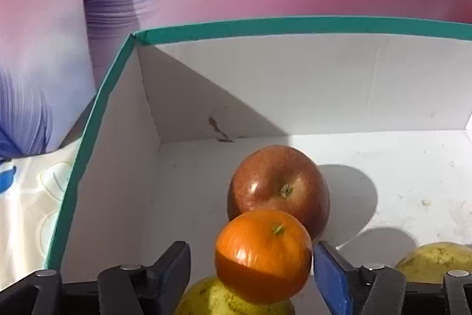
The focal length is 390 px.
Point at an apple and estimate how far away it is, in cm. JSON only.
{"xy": [276, 176], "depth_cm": 22.3}
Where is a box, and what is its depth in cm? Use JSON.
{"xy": [437, 130], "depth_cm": 31.9}
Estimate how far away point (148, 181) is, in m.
0.28
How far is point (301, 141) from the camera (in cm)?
31.5
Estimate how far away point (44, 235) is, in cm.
26.1
